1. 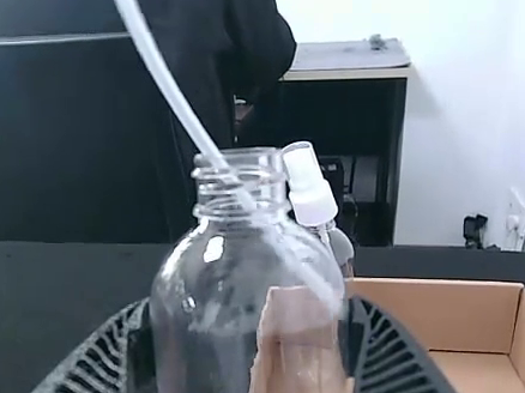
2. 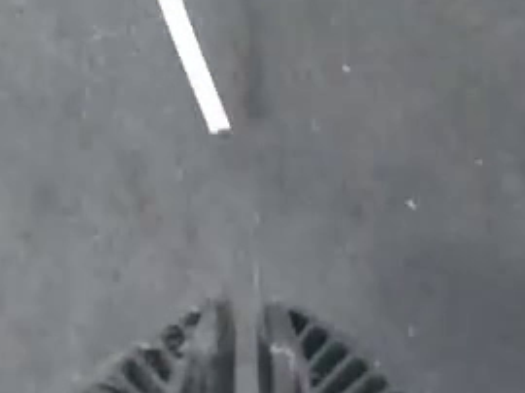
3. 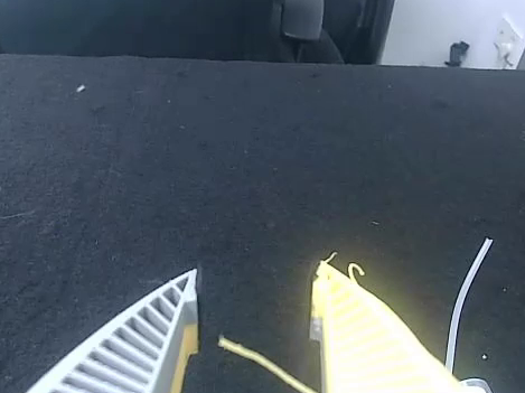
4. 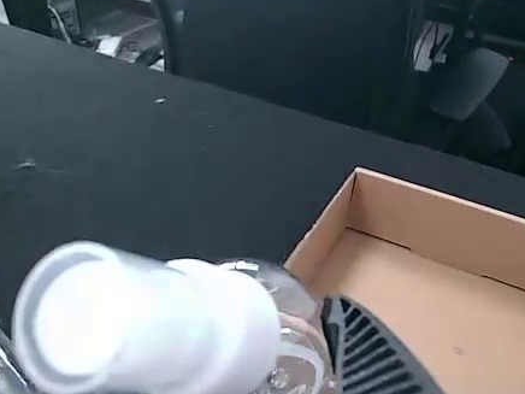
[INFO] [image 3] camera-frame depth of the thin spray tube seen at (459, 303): 0.3 m
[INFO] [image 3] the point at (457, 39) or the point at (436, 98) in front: the point at (436, 98)
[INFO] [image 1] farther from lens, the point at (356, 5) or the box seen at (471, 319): the point at (356, 5)
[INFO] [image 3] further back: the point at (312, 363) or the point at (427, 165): the point at (427, 165)
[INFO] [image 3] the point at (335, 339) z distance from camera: 0.1 m
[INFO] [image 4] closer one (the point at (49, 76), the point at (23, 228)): the point at (23, 228)
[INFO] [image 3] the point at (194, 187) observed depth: 0.3 m
